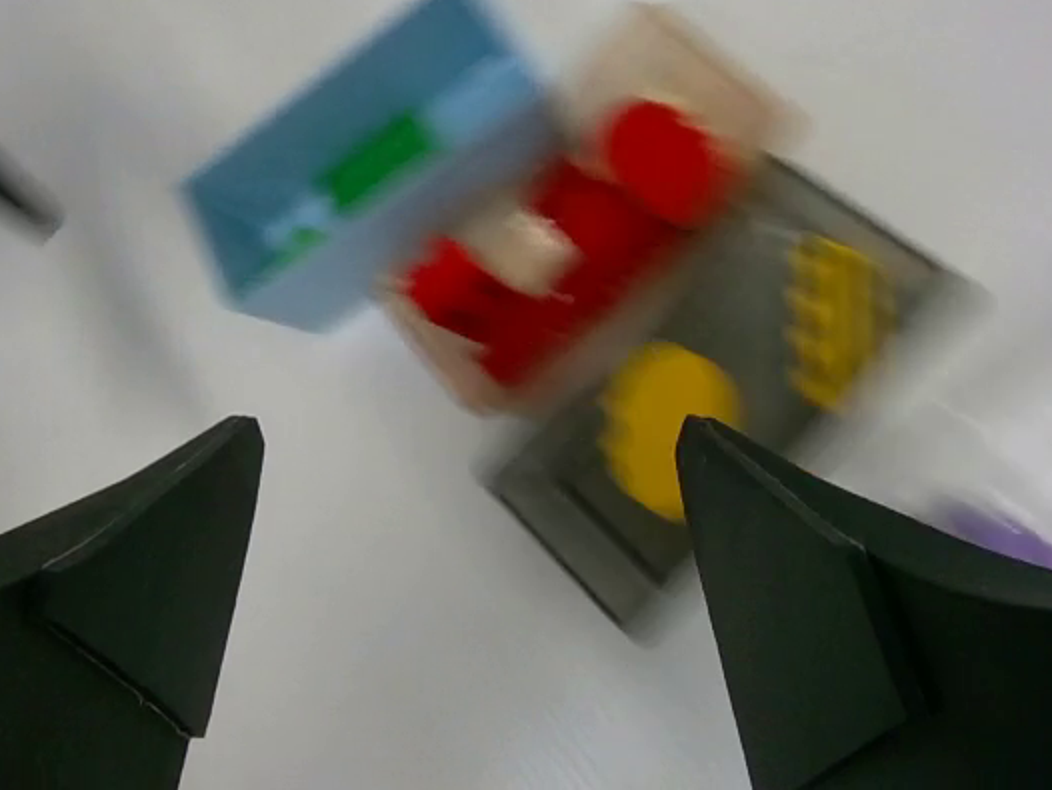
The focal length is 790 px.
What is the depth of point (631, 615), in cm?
26.8
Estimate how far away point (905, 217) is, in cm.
31.3
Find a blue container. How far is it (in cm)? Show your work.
Location: (439, 65)
Opposite edges: (223, 280), (518, 54)
Size in the image = sqrt((518 - 223)**2 + (280 - 54)**2) = 372 px
True size ~ 17.9 cm
Depth = focal length * true size / size in the image = 790 * 17.9 / 372 = 38.0 cm
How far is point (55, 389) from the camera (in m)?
0.467
